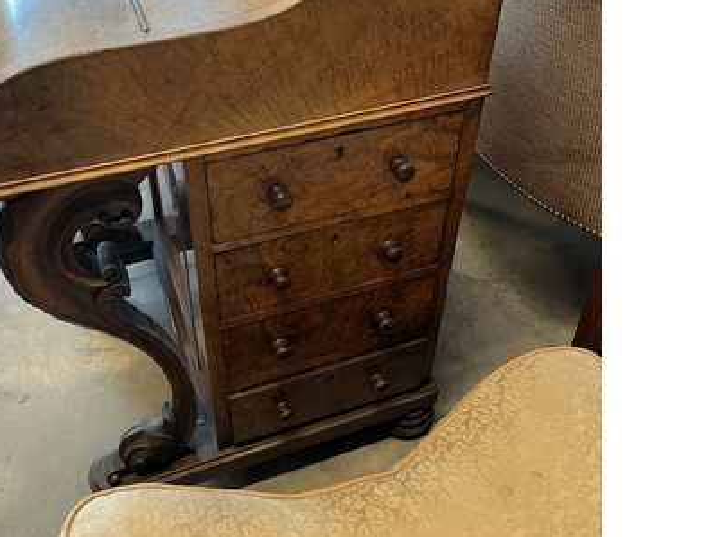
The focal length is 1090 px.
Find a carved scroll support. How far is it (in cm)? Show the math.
Position in the image: (94, 295)
Edge pixels: (51, 191), (166, 464)
Span in the image = sqrt((166 - 51)^2 + (464 - 191)^2) = 296 px
True span: about 43.3 cm
Distance = focal length * true span / span in the image = 1090 * 43.3 / 296 = 159.4 cm
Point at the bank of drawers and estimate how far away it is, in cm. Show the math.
Position in the image: (329, 270)
Edge pixels: (254, 439), (387, 126)
Span in the image = sqrt((387 - 254)^2 + (439 - 126)^2) = 340 px
True span: about 53.2 cm
Distance = focal length * true span / span in the image = 1090 * 53.2 / 340 = 170.6 cm
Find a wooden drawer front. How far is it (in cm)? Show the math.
Position in the image: (333, 176)
Edge pixels: (211, 205), (459, 146)
Span in the image = sqrt((459 - 211)^2 + (205 - 146)^2) = 255 px
True span: about 37.3 cm
Distance = focal length * true span / span in the image = 1090 * 37.3 / 255 = 159.4 cm
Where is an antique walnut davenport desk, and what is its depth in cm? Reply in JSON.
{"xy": [255, 99], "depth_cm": 145.7}
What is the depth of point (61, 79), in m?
1.358
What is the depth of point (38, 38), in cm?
139.1
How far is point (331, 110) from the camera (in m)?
1.510
